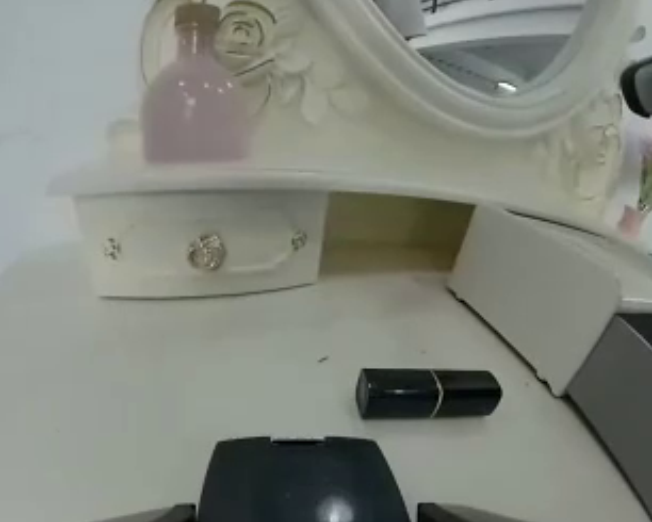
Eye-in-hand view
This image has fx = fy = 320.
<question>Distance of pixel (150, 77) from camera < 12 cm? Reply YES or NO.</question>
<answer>NO</answer>
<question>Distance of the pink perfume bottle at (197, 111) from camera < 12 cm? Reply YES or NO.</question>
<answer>NO</answer>
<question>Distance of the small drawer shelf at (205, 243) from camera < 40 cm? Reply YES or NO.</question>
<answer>YES</answer>
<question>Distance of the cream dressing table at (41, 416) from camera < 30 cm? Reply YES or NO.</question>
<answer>YES</answer>
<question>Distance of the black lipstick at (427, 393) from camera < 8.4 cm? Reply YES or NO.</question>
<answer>NO</answer>
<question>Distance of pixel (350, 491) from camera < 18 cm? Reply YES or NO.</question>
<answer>YES</answer>
